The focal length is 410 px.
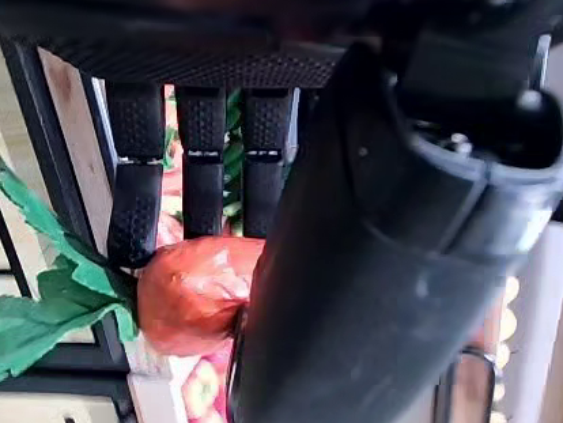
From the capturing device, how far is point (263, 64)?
0.306 ft

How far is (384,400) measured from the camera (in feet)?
0.251

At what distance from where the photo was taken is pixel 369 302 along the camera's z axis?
0.063 metres

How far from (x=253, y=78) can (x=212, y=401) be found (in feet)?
1.959

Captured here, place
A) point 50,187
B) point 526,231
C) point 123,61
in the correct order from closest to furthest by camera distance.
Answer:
point 526,231, point 123,61, point 50,187

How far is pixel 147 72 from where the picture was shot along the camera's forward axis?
0.099 m

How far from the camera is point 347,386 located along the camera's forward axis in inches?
2.93

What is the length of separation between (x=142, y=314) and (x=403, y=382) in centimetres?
9.2

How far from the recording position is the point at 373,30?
0.056 meters

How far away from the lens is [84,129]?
0.403m

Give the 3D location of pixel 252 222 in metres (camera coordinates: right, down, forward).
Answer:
(-0.012, 0.004, 0.164)

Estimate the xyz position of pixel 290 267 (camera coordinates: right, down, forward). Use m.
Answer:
(0.001, 0.009, 0.068)

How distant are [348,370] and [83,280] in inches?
3.78

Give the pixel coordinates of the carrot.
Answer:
(188,291)

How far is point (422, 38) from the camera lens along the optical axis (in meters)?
0.053

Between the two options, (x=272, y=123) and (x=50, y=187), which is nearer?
(x=272, y=123)

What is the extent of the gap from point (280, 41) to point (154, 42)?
0.019 meters

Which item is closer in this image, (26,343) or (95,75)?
(95,75)
